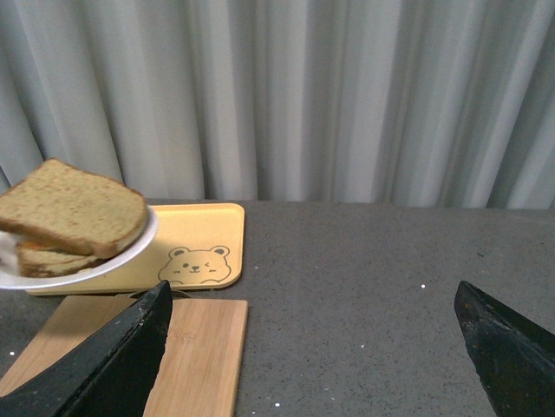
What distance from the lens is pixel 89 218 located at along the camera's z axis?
1.201 ft

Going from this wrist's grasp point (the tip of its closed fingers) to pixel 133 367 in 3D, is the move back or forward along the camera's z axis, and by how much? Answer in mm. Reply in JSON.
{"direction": "back", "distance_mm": 22}

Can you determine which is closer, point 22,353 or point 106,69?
point 22,353

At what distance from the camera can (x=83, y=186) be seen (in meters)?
0.401

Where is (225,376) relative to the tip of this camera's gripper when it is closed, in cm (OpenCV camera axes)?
(-5.9, 13.9, 23.8)

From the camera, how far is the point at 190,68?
604 mm

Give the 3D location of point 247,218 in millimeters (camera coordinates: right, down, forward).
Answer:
(-57, 11, 655)

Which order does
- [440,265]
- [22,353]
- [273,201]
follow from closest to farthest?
[22,353] < [440,265] < [273,201]

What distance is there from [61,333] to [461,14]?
2.348 feet

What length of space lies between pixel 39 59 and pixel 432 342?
2.340 feet

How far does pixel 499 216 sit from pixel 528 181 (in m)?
0.090

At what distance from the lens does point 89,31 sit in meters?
0.570

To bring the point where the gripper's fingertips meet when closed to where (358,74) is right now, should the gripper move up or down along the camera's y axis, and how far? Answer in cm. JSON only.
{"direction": "up", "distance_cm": 26.5}

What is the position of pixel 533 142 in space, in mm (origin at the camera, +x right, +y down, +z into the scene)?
(469, -129, 627)

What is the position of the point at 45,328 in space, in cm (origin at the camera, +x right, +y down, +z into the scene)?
(-27.7, 13.8, 40.7)

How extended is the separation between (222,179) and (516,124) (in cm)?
56.9

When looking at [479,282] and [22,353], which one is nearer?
[22,353]

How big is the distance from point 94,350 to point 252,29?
2.016ft

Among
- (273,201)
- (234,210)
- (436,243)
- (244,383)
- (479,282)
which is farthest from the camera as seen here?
(273,201)

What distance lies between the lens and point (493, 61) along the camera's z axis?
1.932ft

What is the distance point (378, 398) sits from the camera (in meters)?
0.348

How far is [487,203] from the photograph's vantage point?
71.5 centimetres

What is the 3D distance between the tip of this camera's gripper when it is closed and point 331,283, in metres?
0.408

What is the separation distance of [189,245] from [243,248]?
0.293ft

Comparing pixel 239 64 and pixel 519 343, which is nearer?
pixel 519 343

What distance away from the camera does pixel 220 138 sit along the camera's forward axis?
66.0 centimetres

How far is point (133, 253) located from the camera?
1.186ft
